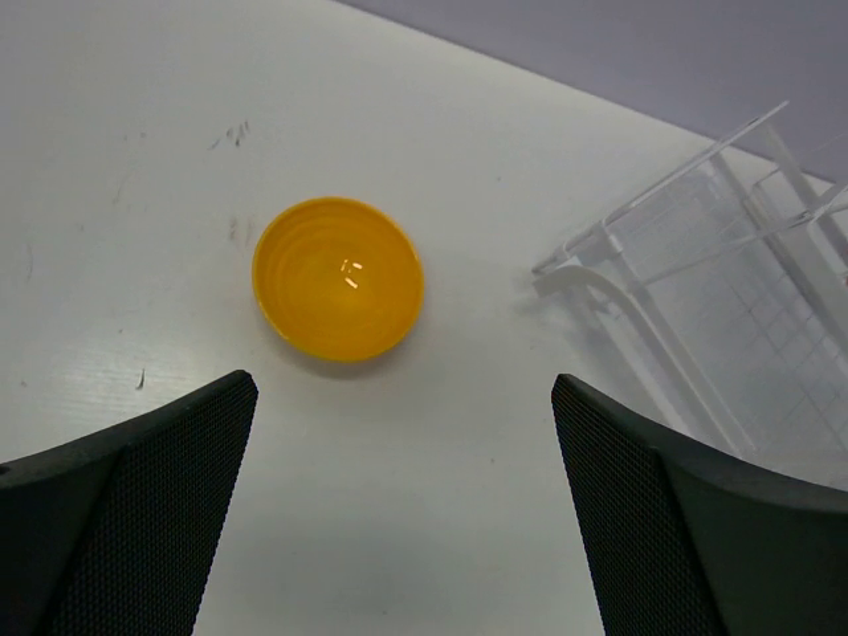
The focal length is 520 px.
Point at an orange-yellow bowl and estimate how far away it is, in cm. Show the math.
Pixel: (337, 270)
Opposite edges: (276, 217), (399, 341)
Size in pixels = sqrt((399 - 276)^2 + (341 - 217)^2) = 175 px
True size: about 12.7 cm
Distance from the camera = focal length * true size / size in pixels = 520 * 12.7 / 175 = 37.7 cm
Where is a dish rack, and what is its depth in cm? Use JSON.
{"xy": [710, 278], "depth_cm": 57.6}
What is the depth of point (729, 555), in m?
0.063
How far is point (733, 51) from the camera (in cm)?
51.7
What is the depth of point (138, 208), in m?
0.391
